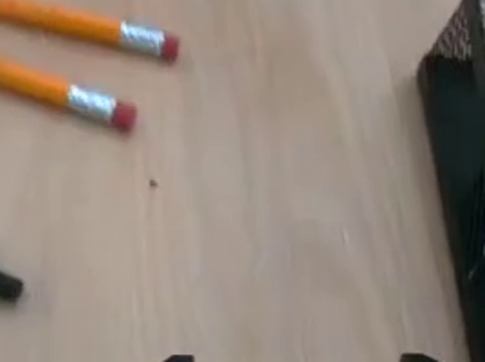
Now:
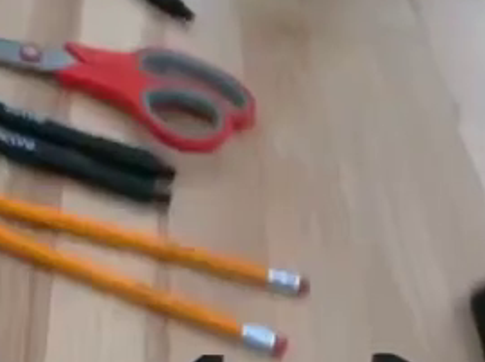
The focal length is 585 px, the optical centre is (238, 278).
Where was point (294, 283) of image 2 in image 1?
[156, 42]
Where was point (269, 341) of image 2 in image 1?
[107, 107]
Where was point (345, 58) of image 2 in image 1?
out of view
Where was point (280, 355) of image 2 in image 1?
[128, 131]
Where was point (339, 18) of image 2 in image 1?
out of view
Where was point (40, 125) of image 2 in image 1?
out of view
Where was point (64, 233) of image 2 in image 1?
out of view
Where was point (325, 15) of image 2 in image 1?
out of view
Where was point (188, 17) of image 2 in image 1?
out of view
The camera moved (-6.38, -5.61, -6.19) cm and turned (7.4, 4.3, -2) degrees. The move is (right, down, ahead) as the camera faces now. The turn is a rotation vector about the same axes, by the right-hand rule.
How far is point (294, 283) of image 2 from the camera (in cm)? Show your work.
Match in image 1: (156, 42)
Lens distortion: small
With the camera's turn undone = (156, 42) rotated by (-7.4, -4.3, 2) degrees = (122, 120)
Disparity in x = 122 - 294 = -172 px
Pixels from centre = 122 - 238 = -116 px
Depth = (focal length * move right - pixels from centre * move ahead) / disparity = (585 * (-6.38) - (-116) * (-6.19)) / (-172) = (-3732.3 - 718.04) / (-172) = -4450.34 / (-172) = 25.9 cm
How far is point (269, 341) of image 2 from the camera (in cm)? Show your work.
Match in image 1: (107, 107)
Lens distortion: small
With the camera's turn undone = (107, 107) rotated by (-7.4, -4.3, 2) degrees = (69, 179)
Disparity in x = 69 - 269 = -200 px
Pixels from centre = 69 - 238 = -169 px
Depth = (focal length * move right - pixels from centre * move ahead) / disparity = (585 * (-6.38) - (-169) * (-6.19)) / (-200) = (-3732.3 - 1046.11) / (-200) = -4778.41 / (-200) = 23.9 cm
